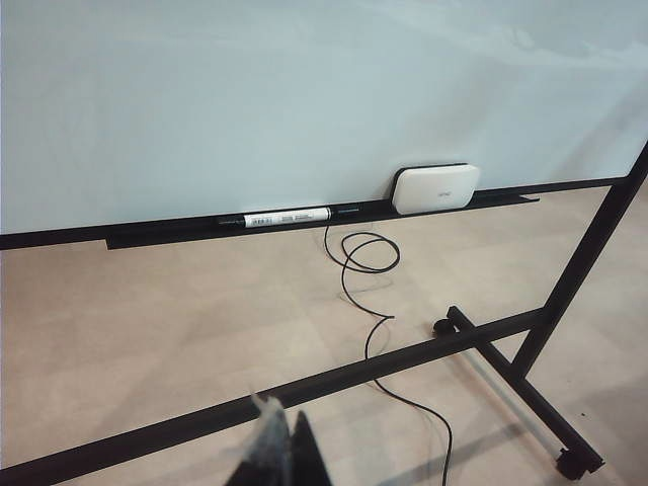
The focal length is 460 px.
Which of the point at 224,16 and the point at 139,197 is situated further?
the point at 139,197

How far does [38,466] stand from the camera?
24.81 inches

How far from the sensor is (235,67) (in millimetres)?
427

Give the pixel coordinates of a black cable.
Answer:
(345,288)

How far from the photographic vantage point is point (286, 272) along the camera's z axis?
155.0cm

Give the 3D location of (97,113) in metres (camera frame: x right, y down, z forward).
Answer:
(-0.203, -0.113, 0.400)

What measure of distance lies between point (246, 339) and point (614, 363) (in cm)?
113.3

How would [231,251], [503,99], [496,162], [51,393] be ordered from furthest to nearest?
[231,251]
[51,393]
[496,162]
[503,99]

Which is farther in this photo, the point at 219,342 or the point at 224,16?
the point at 219,342

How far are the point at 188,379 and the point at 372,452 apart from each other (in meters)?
0.479

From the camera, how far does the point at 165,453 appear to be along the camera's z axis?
3.238 feet

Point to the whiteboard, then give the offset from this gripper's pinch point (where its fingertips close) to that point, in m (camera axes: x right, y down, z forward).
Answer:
(305,91), offset (-0.019, -0.195, 0.377)

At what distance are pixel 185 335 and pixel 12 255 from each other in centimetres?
63.3

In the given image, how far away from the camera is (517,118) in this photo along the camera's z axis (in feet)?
2.082

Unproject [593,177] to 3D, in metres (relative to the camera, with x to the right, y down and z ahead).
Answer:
(0.456, -0.116, 0.807)

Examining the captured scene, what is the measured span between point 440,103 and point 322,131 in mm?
158

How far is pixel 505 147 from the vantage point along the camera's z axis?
2.157 ft

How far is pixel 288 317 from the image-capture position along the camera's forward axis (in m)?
1.377

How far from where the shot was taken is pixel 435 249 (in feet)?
6.003
